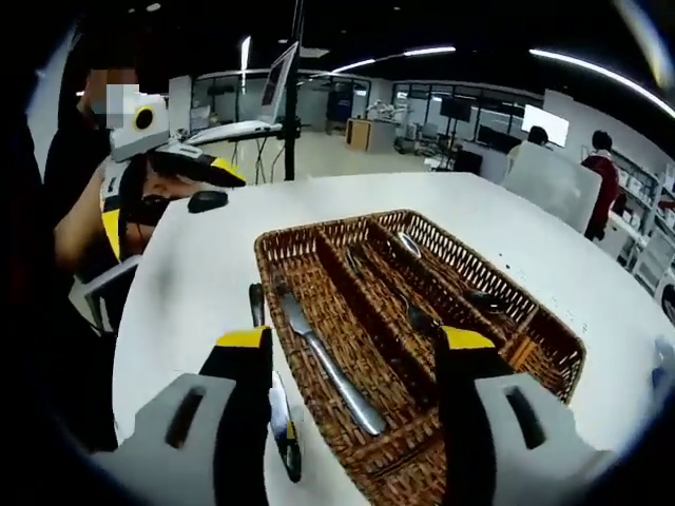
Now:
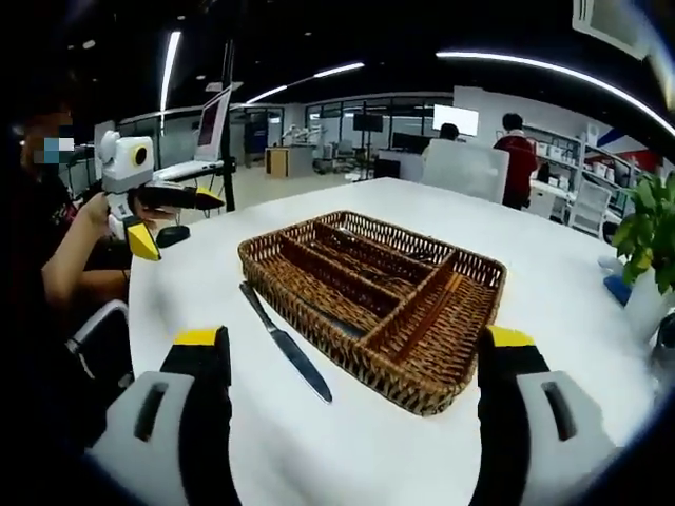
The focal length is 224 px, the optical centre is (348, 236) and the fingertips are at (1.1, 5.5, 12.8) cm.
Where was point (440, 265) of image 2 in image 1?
[517, 331]
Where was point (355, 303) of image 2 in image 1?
[385, 361]
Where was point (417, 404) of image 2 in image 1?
out of view
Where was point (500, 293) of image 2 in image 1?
[573, 388]
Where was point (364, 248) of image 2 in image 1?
[422, 275]
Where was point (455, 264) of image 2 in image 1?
[531, 325]
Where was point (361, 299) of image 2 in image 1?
[393, 361]
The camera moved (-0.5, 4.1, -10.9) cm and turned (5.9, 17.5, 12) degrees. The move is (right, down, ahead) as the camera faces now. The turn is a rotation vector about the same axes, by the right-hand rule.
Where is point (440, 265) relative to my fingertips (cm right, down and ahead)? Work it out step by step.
In image 1: (517, 331)
Lens distortion: too large to triangulate
Depth by eye ≈ 29.1 cm
Right of the camera ≈ 12.7 cm
Down from the camera ≈ 3.9 cm
From the fingertips = (right, down, depth) - fingertips = (12.7, 3.9, 29.1) - (1.1, 5.5, 12.8) = (11.6, -1.6, 16.3) cm
Between the fingers? no
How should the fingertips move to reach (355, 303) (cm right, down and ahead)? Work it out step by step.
In image 1: (385, 361)
Lens distortion: too large to triangulate
Depth by eye ≈ 28.2 cm
Right of the camera ≈ 0.9 cm
Down from the camera ≈ 8.6 cm
From the fingertips = (right, down, depth) - fingertips = (0.9, 8.6, 28.2) - (1.1, 5.5, 12.8) = (-0.2, 3.1, 15.4) cm
Between the fingers? no
